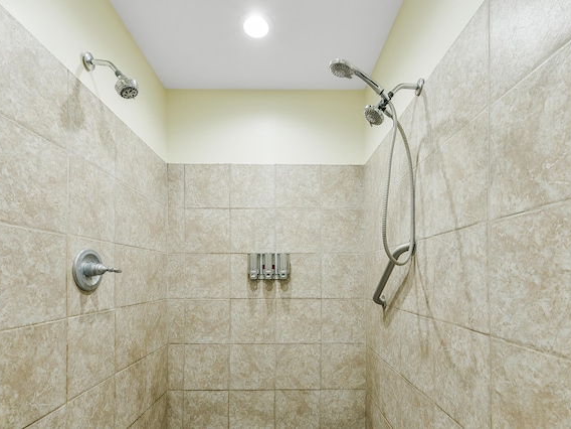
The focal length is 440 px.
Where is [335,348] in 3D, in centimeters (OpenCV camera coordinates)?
(30, 82, 269)

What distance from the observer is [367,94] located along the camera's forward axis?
2739mm

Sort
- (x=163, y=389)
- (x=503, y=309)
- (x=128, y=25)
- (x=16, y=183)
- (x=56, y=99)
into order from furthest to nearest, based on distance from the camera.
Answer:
(x=163, y=389) → (x=128, y=25) → (x=56, y=99) → (x=16, y=183) → (x=503, y=309)

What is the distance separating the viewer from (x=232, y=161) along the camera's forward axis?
278 cm

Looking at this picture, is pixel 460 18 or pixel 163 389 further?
pixel 163 389

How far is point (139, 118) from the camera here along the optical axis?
2.28 meters

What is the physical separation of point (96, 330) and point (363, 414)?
1.72 metres

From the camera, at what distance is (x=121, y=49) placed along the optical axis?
2.05 m

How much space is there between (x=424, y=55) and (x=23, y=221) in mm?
1439

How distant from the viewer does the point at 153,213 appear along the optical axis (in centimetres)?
246

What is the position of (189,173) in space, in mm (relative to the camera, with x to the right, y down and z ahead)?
(-599, -254, 2766)

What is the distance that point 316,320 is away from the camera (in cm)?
270

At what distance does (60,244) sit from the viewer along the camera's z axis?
144 cm

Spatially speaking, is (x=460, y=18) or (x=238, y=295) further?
(x=238, y=295)

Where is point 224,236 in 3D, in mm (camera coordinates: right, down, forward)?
(-375, 133, 2728)

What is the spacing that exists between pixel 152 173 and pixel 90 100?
2.60 feet

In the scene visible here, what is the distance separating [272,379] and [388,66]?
6.22ft

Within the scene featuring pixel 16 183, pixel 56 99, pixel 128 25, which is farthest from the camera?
pixel 128 25

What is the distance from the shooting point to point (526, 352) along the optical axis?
0.92 meters

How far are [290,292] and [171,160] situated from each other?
1108mm

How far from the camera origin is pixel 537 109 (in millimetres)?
883

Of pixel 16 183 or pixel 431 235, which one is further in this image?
pixel 431 235

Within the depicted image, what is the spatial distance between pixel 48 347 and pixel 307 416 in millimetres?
1770
